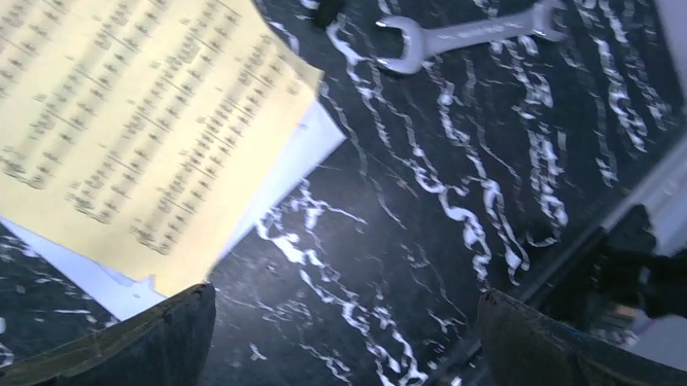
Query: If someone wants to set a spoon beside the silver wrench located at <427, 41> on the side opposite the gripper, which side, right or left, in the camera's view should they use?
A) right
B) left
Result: A
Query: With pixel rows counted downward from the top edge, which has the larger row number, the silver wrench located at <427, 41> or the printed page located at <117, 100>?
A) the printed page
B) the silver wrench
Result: A
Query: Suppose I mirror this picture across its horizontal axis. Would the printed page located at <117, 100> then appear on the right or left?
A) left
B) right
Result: A
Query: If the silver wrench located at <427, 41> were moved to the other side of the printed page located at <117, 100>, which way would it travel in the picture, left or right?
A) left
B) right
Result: A
